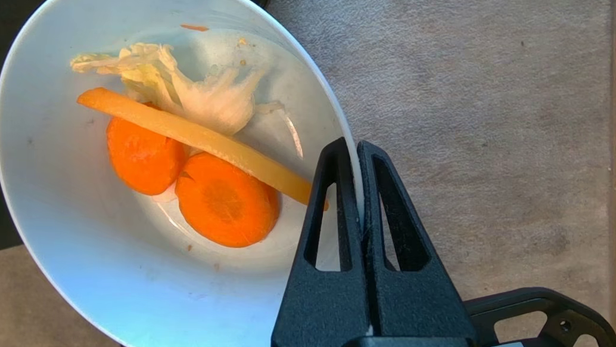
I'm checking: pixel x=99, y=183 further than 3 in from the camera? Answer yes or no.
Yes

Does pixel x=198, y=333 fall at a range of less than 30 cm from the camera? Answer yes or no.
Yes

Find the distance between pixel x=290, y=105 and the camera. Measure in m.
0.146 m

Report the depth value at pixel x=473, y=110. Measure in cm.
71.1 cm

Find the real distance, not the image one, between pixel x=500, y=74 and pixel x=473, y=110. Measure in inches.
3.3 in

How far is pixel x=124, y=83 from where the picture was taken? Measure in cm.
14.5 cm

